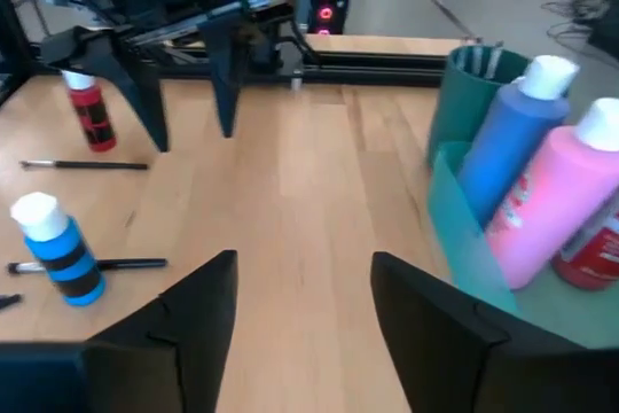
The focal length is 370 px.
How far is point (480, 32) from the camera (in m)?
2.937
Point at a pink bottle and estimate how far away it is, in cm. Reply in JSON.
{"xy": [581, 164], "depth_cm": 22.7}
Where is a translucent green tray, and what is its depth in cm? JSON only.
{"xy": [594, 319], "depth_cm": 30.2}
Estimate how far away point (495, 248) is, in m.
0.300
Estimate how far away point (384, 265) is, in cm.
9.7
